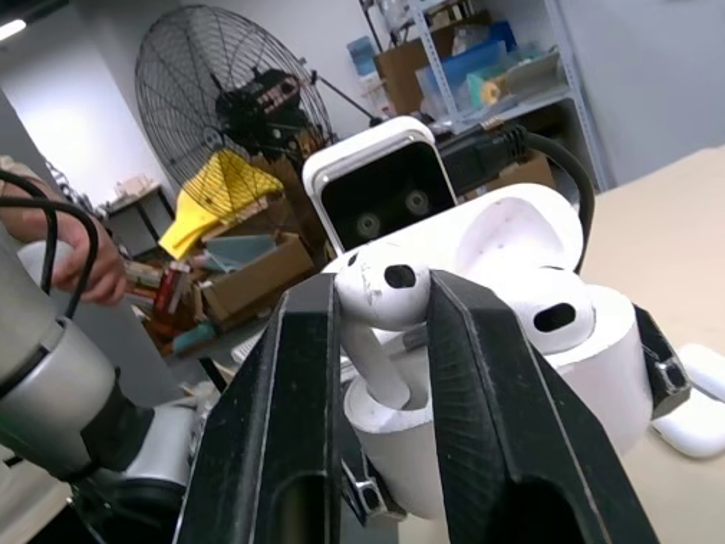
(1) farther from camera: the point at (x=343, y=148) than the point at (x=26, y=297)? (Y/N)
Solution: N.
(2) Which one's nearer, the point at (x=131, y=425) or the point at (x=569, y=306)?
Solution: The point at (x=569, y=306).
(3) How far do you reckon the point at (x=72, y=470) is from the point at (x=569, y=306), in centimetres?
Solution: ~27.2 centimetres.
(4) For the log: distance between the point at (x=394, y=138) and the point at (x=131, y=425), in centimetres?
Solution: ~22.4 centimetres.
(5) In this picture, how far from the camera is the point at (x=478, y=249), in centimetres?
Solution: ~14.7 centimetres.
